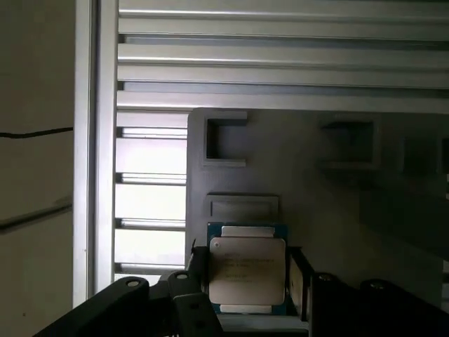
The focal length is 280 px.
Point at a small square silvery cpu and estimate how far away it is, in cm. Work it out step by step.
Location: (247, 258)
Opposite edges: (246, 312), (247, 224)
Size in the image = √((247 − 246)² + (312 − 224)²) = 88 px
Physical size ≈ 4.9 cm
Distance = focal length × physical size ÷ size in the image = 280 × 4.9 ÷ 88 = 15.6 cm
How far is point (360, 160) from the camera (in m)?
0.21
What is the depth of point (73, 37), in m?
1.07
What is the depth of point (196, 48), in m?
0.23
